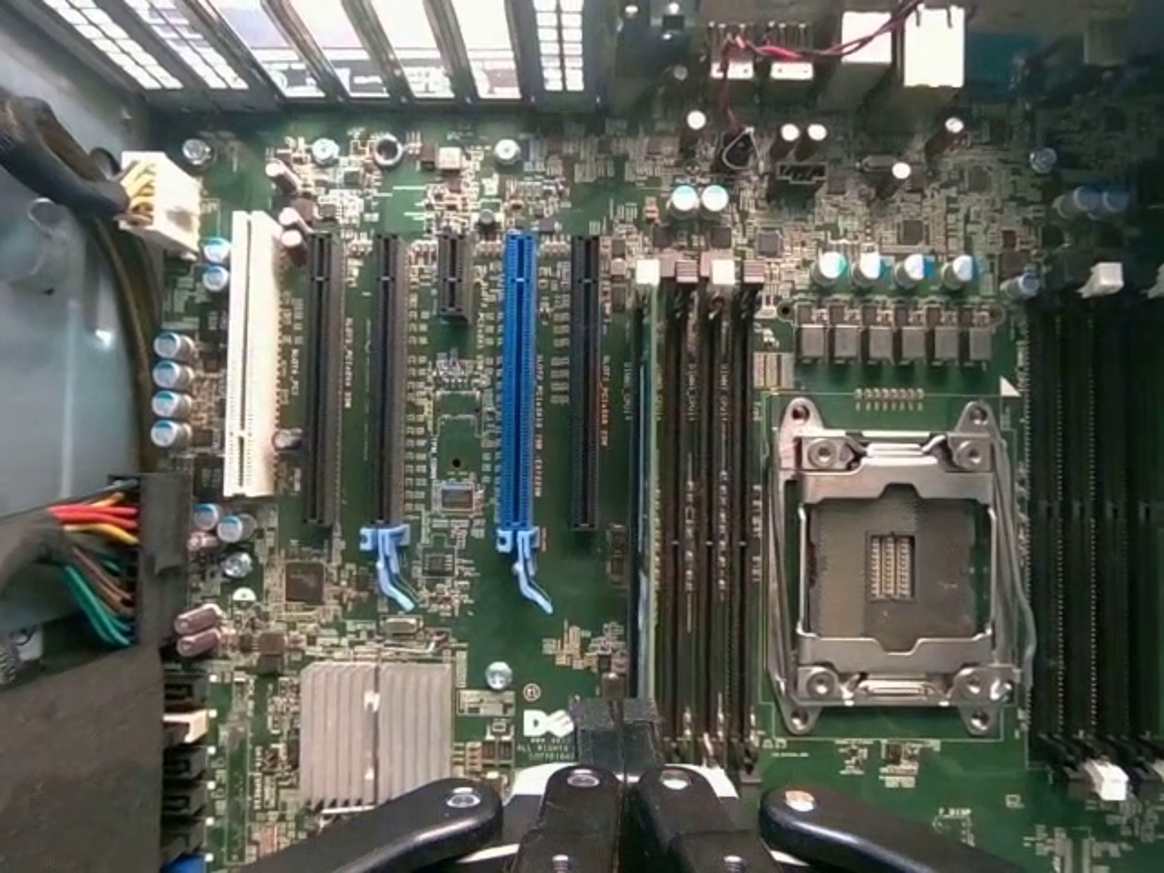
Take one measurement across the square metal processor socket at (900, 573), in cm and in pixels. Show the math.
True size ≈ 8.5 cm
Edges: (900, 431), (900, 706)
Size in pixels = 706 − 431 = 275 px
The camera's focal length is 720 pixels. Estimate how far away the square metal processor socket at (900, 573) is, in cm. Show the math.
Distance from the camera = focal length × true size ÷ size in pixels = 720 × 8.5 ÷ 275 = 22.3 cm
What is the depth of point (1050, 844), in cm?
22.2
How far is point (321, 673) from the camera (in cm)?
21.4
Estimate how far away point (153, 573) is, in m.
0.21
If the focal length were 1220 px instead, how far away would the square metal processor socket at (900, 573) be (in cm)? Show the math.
Distance from the camera = focal length × true size ÷ size in pixels = 1220 × 8.5 ÷ 275 = 37.7 cm
